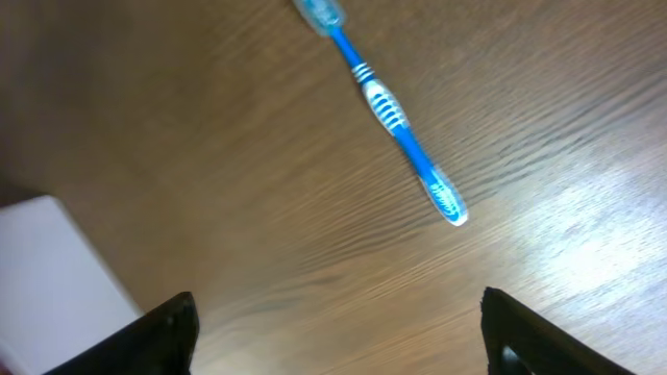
The camera's distance to the surface at (x=148, y=271) comes out to 29.0 cm.
Measured point to point, the surface at (x=615, y=244) and the surface at (x=478, y=115) are 13.6 cm apart.
The range from the camera to the surface at (x=242, y=270) is 27.8 cm.
Looking through the camera, the surface at (x=478, y=115) is about 22.4 cm away.
The vector from the surface at (x=248, y=50) to the surface at (x=242, y=270) has a length of 17.0 cm.
The surface at (x=327, y=27) is at a depth of 21.9 cm.
In camera coordinates, the surface at (x=615, y=244) has a depth of 23.7 cm.
Of the surface at (x=248, y=50) and the surface at (x=535, y=323), the shallower in depth is the surface at (x=535, y=323).
